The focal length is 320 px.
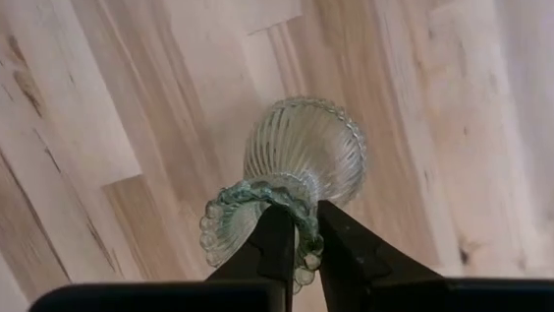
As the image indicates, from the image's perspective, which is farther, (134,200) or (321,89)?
(134,200)

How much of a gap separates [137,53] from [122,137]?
0.053 meters

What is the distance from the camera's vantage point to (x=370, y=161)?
0.620ft

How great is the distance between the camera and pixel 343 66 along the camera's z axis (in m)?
0.179

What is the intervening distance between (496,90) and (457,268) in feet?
0.359

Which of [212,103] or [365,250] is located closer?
[365,250]

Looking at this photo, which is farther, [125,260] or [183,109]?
[125,260]

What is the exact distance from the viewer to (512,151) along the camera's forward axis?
17.9 centimetres

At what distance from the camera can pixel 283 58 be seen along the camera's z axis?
182 mm

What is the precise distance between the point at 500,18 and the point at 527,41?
19 mm

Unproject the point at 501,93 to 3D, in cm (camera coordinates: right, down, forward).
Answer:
(12.3, -3.4, 17.3)

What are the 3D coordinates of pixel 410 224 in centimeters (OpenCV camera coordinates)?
(8.2, 4.2, 19.5)

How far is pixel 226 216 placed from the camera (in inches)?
4.11

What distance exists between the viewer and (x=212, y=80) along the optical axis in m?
0.189

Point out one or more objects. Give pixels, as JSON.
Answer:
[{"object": "clear glass candle stick holder", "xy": [306, 153]}]

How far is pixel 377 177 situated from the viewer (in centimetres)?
19.1

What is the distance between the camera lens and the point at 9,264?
23.6 centimetres

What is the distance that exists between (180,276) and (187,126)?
0.348 ft
